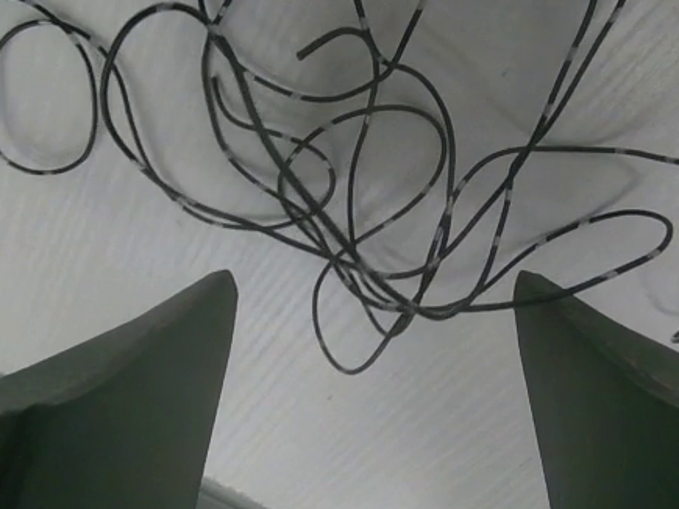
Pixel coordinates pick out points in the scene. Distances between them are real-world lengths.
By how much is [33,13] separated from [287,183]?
0.257 ft

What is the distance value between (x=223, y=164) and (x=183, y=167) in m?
0.012

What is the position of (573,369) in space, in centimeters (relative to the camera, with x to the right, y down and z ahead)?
(4.1, 2.0, 10.4)

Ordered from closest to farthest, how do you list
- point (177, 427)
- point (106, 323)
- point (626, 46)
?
1. point (177, 427)
2. point (626, 46)
3. point (106, 323)

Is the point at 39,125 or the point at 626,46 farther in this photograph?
the point at 39,125

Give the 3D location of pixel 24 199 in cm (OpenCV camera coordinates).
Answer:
(-9.6, -1.7, 18.8)

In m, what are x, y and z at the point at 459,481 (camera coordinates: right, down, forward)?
(0.044, 0.082, 0.221)

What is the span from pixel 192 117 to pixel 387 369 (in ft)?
0.323

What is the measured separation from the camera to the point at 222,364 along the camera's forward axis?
14.5 centimetres

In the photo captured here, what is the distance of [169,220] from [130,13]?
0.195 feet

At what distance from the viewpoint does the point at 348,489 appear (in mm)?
234

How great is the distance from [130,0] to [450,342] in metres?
0.131

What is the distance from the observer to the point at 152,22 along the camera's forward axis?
15.2cm

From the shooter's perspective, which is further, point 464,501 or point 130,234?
point 464,501

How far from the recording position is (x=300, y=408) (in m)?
0.215

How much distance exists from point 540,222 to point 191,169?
9.8 centimetres

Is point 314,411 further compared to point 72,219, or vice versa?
point 314,411

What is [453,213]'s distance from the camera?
16.3cm

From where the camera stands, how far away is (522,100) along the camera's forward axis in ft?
0.473

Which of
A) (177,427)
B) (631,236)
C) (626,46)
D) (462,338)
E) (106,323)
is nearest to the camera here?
(177,427)

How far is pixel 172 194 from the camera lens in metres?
0.177

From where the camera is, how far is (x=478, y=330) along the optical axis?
0.183m

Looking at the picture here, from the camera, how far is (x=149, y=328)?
10.8cm
